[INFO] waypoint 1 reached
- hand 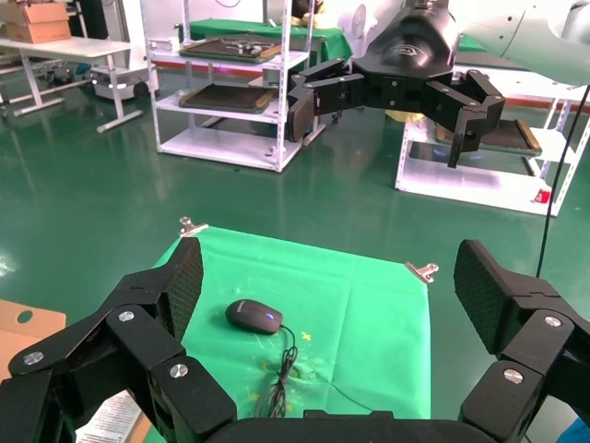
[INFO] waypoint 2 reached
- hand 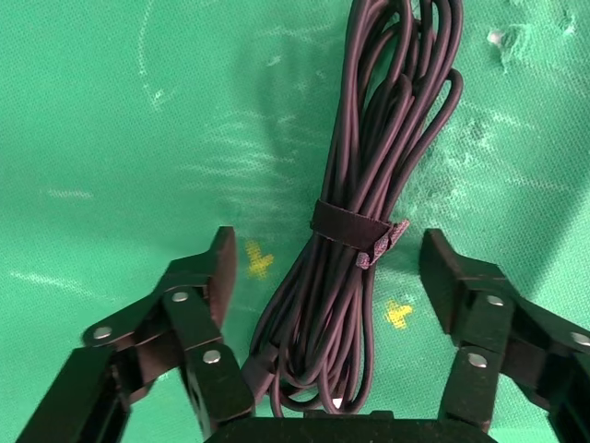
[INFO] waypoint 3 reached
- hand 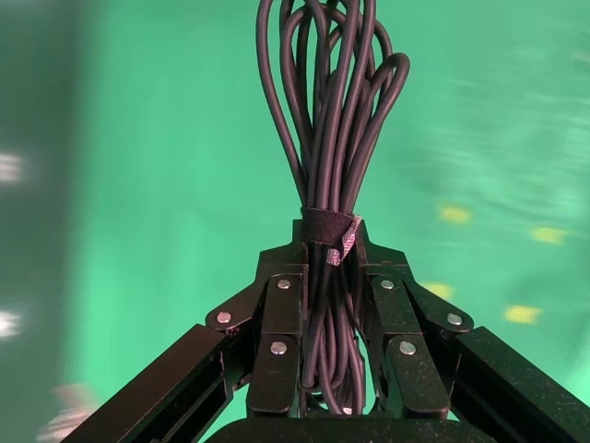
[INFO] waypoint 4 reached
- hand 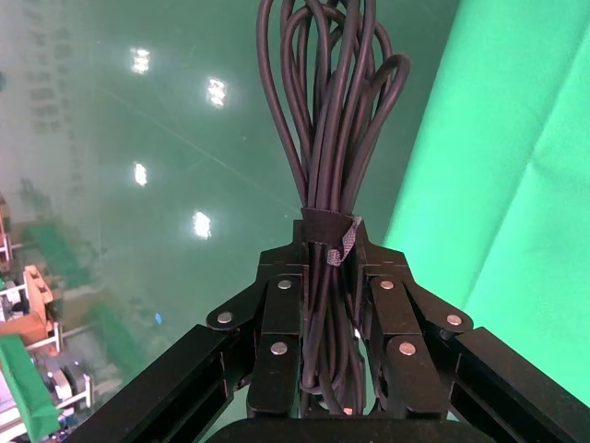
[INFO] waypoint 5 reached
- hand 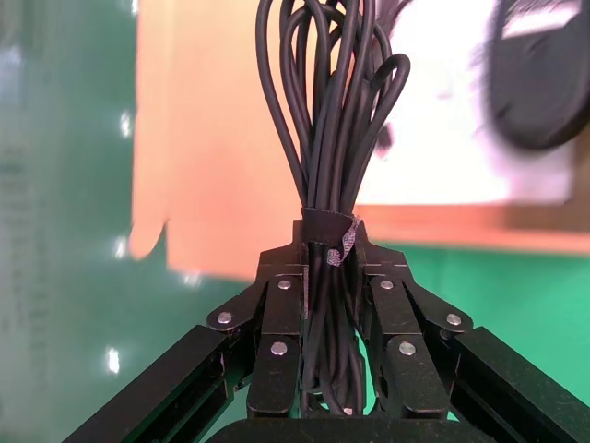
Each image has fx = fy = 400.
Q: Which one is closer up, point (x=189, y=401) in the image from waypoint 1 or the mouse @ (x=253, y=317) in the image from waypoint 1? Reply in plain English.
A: Of point (x=189, y=401) in the image from waypoint 1 and the mouse @ (x=253, y=317) in the image from waypoint 1, nearest the camera position is point (x=189, y=401) in the image from waypoint 1.
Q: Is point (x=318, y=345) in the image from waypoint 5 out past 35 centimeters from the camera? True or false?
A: false
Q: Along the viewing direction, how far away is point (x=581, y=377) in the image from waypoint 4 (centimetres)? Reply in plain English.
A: The camera sees point (x=581, y=377) in the image from waypoint 4 at a depth of 38.1 centimeters.
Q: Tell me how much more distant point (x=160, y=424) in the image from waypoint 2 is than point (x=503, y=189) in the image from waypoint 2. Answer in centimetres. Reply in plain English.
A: The distance from the camera to point (x=160, y=424) in the image from waypoint 2 exceeds that to point (x=503, y=189) in the image from waypoint 2 by 2.9 centimeters.
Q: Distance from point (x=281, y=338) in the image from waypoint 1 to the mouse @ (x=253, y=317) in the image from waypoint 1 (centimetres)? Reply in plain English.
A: The Euclidean distance from the mouse @ (x=253, y=317) in the image from waypoint 1 to point (x=281, y=338) in the image from waypoint 1 measures 6.3 centimeters.
